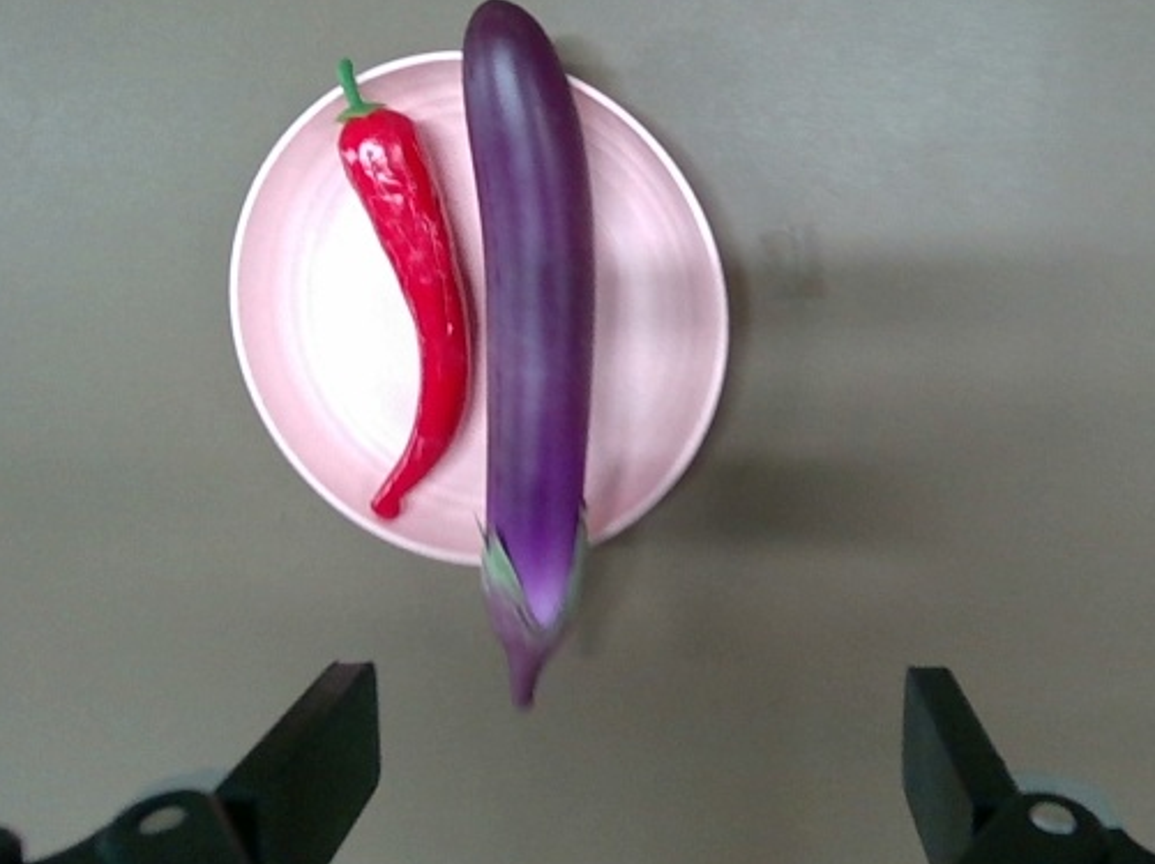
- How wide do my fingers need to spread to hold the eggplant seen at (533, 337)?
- 36 millimeters
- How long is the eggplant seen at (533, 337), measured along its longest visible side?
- 227 millimeters
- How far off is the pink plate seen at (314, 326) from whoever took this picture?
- 362 millimeters
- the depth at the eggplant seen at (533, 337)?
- 299 millimeters
